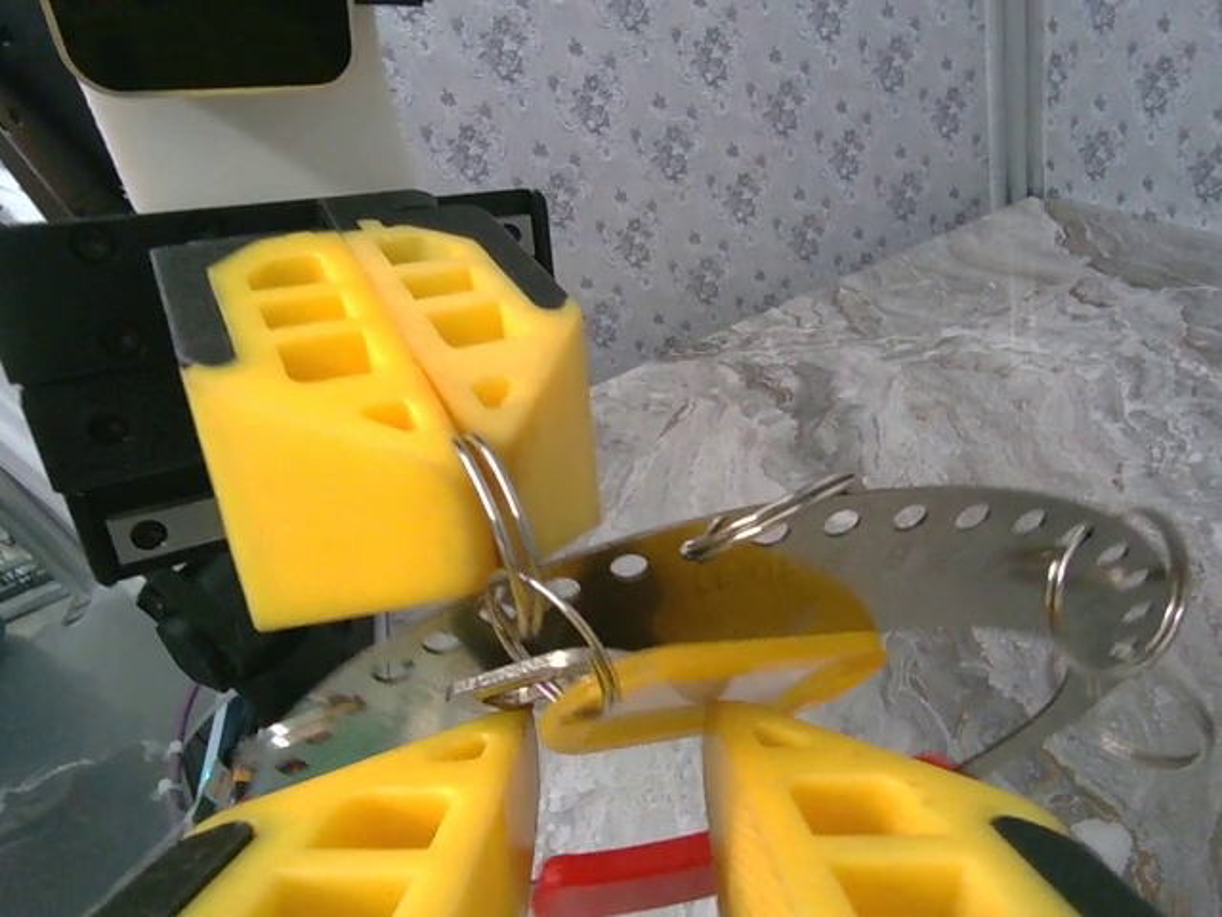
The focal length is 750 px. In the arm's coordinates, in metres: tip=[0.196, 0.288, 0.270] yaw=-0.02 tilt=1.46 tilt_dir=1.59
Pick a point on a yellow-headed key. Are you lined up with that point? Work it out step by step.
Yellow-headed key: pixel (726, 673)
Where the gripper would land if it went straight down: (621, 741)
Error right in the picture: about 0.015 m
Error up in the picture: about -0.001 m
Picture right, in the arm's axes = (cos(yaw), sin(yaw)) = (cos(-0.02), sin(-0.02)) = (1.000, -0.020)
Picture up, in the arm's axes = (-sin(yaw), cos(yaw)) = (0.020, 1.000)
Move = error right * picture right + error up * picture up = 0.015 * (1.000, -0.020) + (-0.001) * (0.020, 1.000) = (0.015, -0.001) m
Goal = tip + move = (0.196, 0.288) + (0.015, -0.001) = (0.211, 0.287) m
Distance to move = sqrt(0.015^2 + (-0.001)^2) = 0.015 m
Lined up (within 0.02 m)? 0.015 < 0.02, so yes
